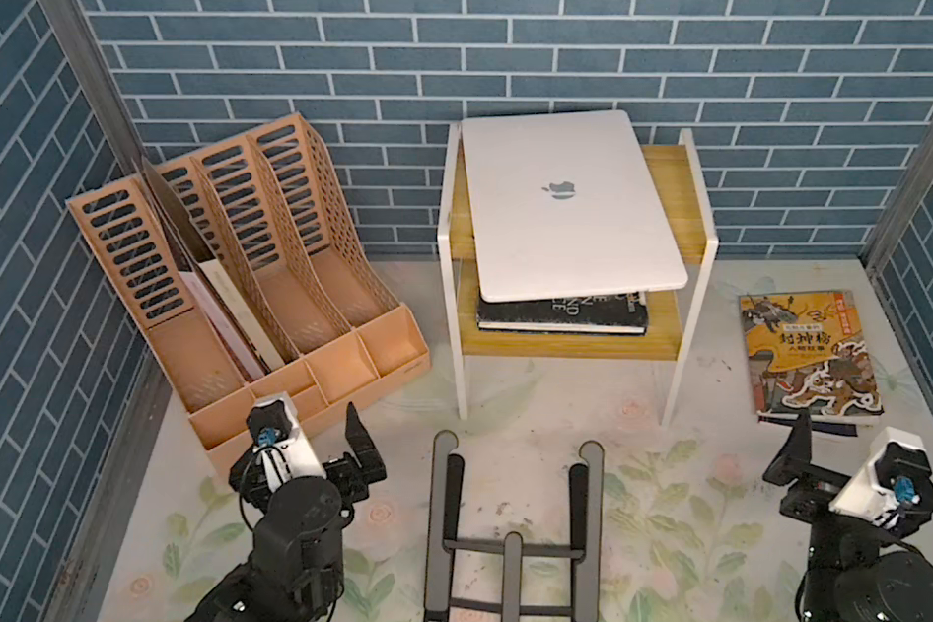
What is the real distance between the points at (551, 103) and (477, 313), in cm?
34.3
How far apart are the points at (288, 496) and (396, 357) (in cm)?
48.7
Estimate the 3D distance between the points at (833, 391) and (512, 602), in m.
0.550
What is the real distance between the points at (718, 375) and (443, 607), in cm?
52.6
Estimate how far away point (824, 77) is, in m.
1.013
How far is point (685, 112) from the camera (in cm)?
105.6
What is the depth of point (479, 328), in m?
0.919
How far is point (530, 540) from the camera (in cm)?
91.6
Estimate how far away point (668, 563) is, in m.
0.903
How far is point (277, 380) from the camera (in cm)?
97.1
